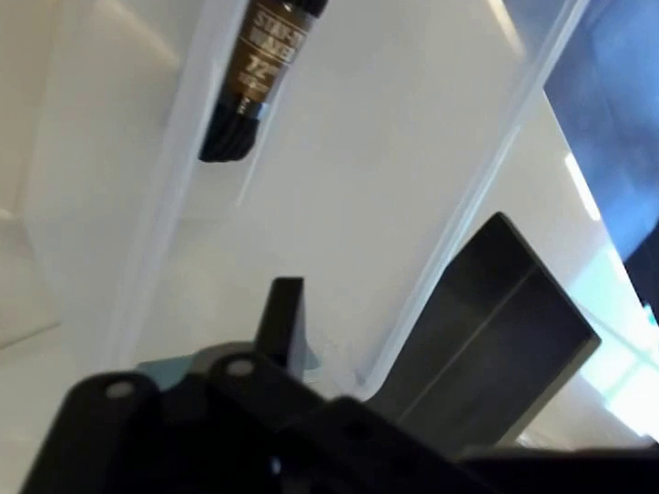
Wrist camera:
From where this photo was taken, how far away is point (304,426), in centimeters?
roughly 9.3 cm

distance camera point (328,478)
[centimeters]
roughly 8.8 cm

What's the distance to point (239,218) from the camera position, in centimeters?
roughly 39.5 cm

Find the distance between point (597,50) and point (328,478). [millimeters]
roughly 2312 mm

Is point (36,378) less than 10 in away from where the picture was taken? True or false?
false

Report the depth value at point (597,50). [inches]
roughly 83.6 in

